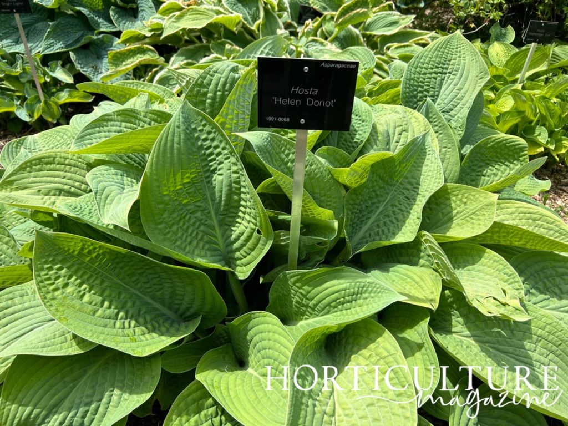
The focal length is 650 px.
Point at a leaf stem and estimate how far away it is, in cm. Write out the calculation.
Location: (238, 292)
Edge pixels: (230, 272), (245, 312)
Span in the image = sqrt((245 - 230)**2 + (312 - 272)**2) = 43 px
True span ~ 6.1 cm
Distance from the camera = focal length * true span / span in the image = 650 * 6.1 / 43 = 92.2 cm
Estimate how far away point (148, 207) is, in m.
0.833
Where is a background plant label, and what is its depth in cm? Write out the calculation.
Location: (306, 93)
Edge pixels: (258, 92), (354, 94)
Span in the image = sqrt((354 - 258)**2 + (94 - 92)**2) = 96 px
True span ~ 11.3 cm
Distance from the camera = focal length * true span / span in the image = 650 * 11.3 / 96 = 76.5 cm
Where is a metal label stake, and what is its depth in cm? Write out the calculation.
Location: (28, 56)
Edge pixels: (16, 13), (42, 101)
Span in the image = sqrt((42 - 16)**2 + (101 - 13)**2) = 92 px
True span ~ 21.9 cm
Distance from the camera = focal length * true span / span in the image = 650 * 21.9 / 92 = 154.7 cm
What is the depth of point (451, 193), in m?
0.969
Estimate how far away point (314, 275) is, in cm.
83.5
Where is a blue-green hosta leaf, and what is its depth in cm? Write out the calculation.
Location: (115, 297)
Edge pixels: (33, 268), (217, 321)
Span in the image = sqrt((217 - 33)**2 + (321 - 268)**2) = 191 px
True span ~ 24.2 cm
Distance from the camera = focal length * true span / span in the image = 650 * 24.2 / 191 = 82.4 cm
